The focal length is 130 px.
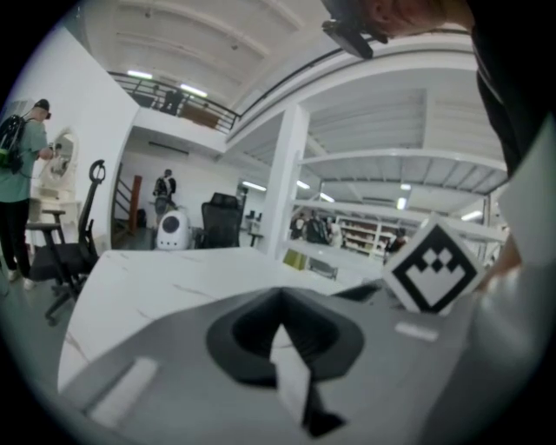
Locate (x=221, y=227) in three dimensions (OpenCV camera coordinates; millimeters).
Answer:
(-666, 50, 1449)

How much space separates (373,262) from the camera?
100.7 centimetres

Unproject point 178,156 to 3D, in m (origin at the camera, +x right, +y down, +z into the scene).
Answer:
(-3.001, -2.007, 3.074)

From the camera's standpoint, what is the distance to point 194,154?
3390 millimetres

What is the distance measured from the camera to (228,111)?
9.363ft

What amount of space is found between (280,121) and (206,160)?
10.570 ft

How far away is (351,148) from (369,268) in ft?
8.05

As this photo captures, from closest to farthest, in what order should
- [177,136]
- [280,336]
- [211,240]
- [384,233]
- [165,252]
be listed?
[280,336] → [165,252] → [211,240] → [177,136] → [384,233]

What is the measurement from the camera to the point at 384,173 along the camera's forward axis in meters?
0.99

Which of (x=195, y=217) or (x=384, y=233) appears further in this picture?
(x=384, y=233)

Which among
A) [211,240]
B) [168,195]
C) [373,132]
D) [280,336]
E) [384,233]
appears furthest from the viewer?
[384,233]

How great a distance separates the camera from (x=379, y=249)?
15.022 ft

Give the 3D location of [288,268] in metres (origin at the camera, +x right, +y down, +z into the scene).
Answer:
(0.045, 0.208, 0.569)

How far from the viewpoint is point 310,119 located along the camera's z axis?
176.2 cm

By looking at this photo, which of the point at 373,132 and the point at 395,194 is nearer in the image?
the point at 373,132

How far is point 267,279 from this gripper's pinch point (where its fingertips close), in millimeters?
366

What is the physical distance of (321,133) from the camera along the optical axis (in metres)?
2.04

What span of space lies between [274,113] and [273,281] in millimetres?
2059

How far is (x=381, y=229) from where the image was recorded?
4.64 meters

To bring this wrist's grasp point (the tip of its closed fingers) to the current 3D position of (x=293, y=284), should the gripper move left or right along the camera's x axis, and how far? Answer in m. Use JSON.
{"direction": "right", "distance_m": 0.042}

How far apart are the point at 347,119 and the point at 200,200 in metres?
4.34

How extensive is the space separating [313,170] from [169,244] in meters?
1.66

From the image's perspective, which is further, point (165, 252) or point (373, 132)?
point (373, 132)

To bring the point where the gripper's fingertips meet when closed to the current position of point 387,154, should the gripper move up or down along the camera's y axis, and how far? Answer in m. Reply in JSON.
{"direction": "up", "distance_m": 0.528}

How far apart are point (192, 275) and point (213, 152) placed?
3.97 metres

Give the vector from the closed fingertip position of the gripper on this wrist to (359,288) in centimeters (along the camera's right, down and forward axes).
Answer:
(10.9, 4.3, 5.2)

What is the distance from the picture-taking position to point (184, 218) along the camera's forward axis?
3.803ft
